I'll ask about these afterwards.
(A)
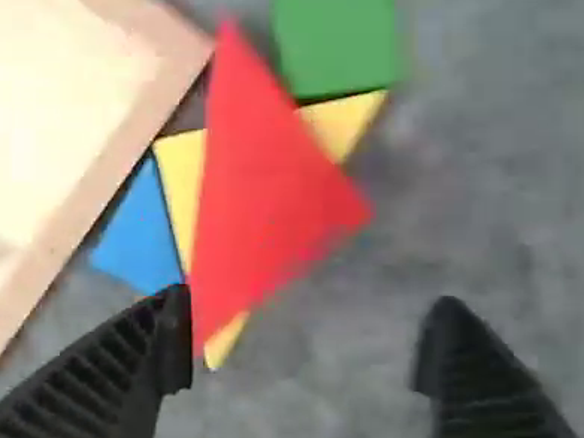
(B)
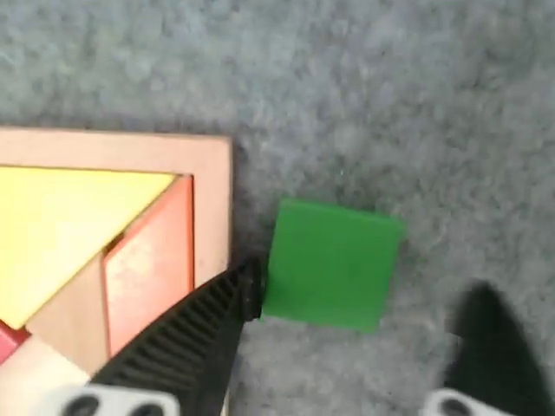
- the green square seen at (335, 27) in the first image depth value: 21.2 centimeters
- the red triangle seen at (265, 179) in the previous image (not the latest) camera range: 20.3 centimeters
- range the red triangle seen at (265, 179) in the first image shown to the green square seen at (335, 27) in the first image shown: 5.3 centimeters
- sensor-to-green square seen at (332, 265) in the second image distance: 11.8 centimeters
